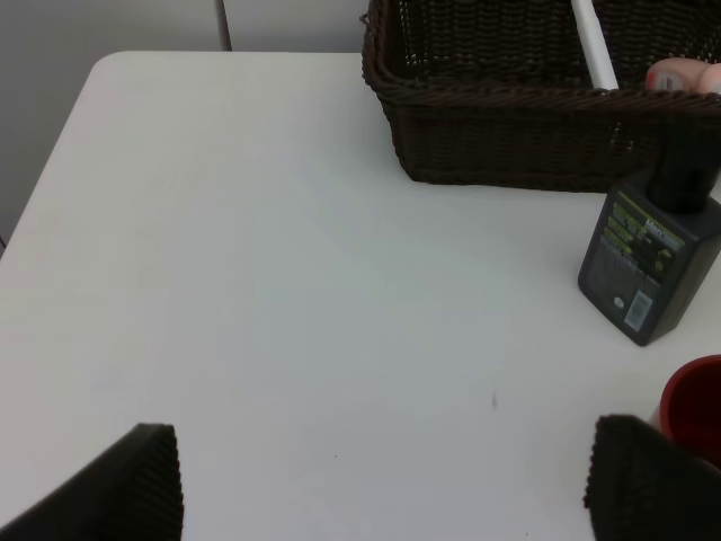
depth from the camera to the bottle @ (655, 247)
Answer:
Approximately 399 mm
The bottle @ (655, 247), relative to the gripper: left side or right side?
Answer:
Right
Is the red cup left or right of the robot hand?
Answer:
Right
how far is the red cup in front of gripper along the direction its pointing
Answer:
Approximately 216 mm
